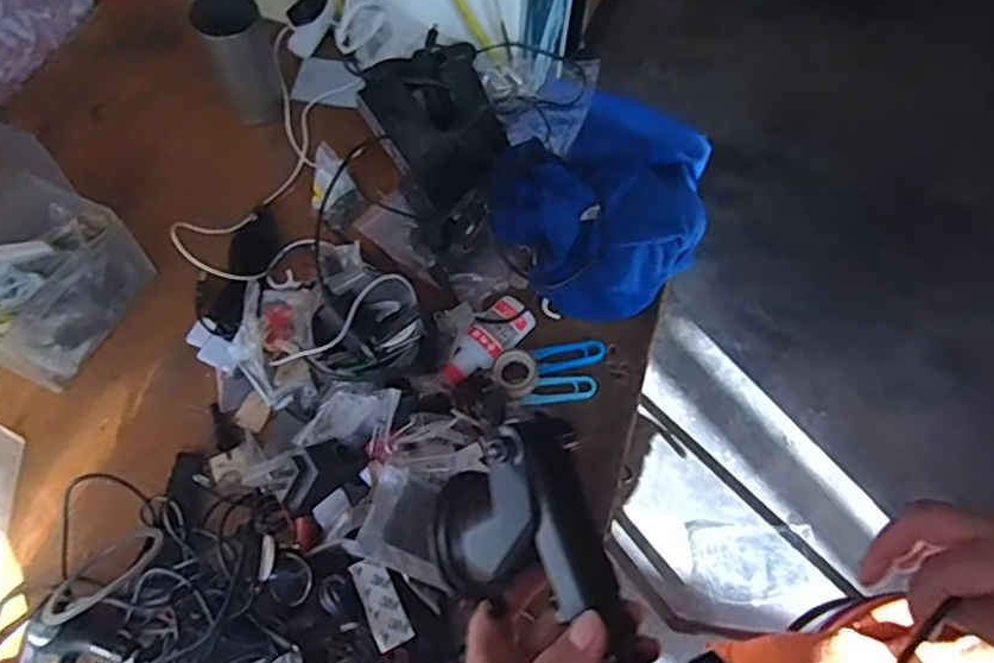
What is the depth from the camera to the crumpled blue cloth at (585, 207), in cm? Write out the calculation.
Edge pixels: (598, 91), (598, 321)
Real span across the view ~ 21.5 cm
Span in pixels = 321 - 91 = 230 px
Focal length ~ 710 px
Distance = focal length * real span / span in pixels = 710 * 21.5 / 230 = 66.4 cm
